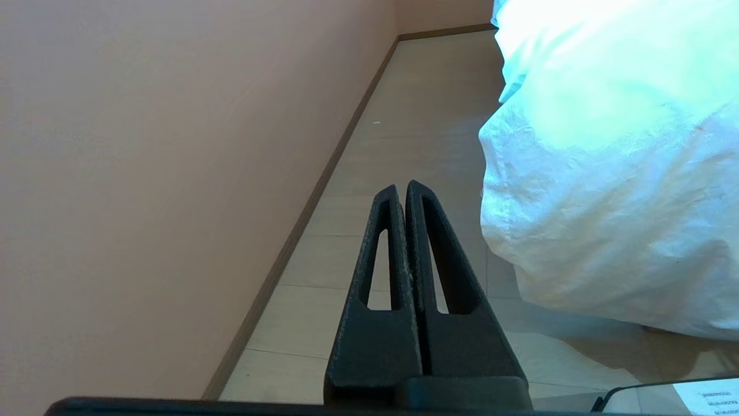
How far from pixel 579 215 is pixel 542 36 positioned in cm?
26.0

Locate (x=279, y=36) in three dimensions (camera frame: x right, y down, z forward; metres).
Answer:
(-0.290, -0.540, 1.149)

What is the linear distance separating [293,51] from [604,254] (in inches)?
43.01

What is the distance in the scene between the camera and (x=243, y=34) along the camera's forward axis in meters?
0.96

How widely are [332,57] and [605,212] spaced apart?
134.7 cm

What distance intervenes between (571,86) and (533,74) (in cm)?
5.4

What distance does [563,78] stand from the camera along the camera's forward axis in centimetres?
49.1

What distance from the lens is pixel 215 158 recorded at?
850mm

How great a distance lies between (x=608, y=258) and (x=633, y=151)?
0.504 ft

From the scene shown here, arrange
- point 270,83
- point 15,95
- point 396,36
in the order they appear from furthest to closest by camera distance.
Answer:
1. point 396,36
2. point 270,83
3. point 15,95

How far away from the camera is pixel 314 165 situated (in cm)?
136.4

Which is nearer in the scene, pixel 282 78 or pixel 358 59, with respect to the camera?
pixel 282 78

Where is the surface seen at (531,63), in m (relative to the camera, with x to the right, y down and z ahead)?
(0.226, -0.211, 0.531)

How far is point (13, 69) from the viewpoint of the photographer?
478 mm

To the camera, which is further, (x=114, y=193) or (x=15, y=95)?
(x=114, y=193)

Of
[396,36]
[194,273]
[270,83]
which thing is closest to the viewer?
[194,273]

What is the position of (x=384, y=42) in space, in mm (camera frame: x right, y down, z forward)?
(71, -1056, 2331)

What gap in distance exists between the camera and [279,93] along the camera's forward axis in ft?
3.73

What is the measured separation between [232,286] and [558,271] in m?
0.70

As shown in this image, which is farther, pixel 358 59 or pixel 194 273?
pixel 358 59

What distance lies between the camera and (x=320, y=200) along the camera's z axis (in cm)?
134.7

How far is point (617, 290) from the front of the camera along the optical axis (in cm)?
54.6

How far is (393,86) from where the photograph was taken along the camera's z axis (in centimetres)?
200.5
